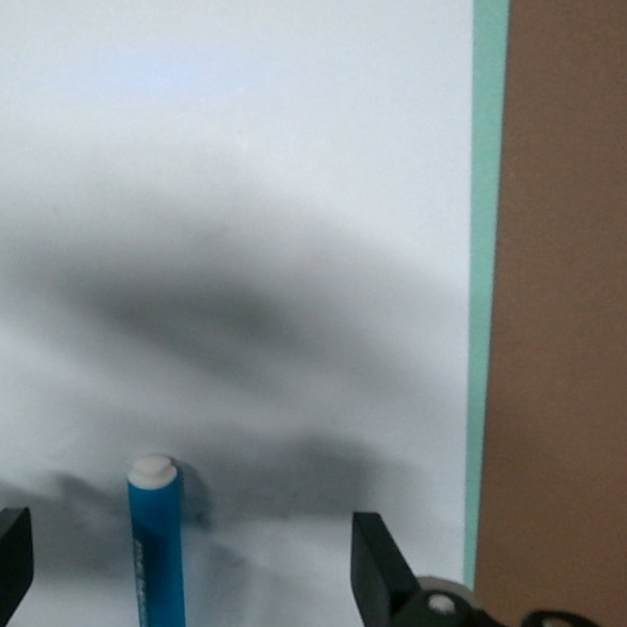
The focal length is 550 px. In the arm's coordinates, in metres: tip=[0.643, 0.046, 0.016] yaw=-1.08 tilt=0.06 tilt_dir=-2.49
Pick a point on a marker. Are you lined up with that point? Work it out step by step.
Marker: pixel (156, 556)
Where the gripper would land: (199, 496)
Error right in the picture: about -0.014 m
Error up in the picture: about -0.013 m
Picture right, in the arm's axes = (cos(yaw), sin(yaw)) = (cos(-1.08), sin(-1.08)) = (0.471, -0.882)
Picture up, in the arm's axes = (-sin(yaw), cos(yaw)) = (0.882, 0.471)
Move = error right * picture right + error up * picture up = -0.014 * (0.471, -0.882) + (-0.013) * (0.882, 0.471) = (-0.018, 0.006) m
Target = tip + move = (0.643, 0.046) + (-0.018, 0.006) = (0.625, 0.052) m
Distance to move = sqrt((-0.018)^2 + 0.006^2) = 0.019 m
Lined up (within 0.02 m)? 0.019 < 0.02, so yes
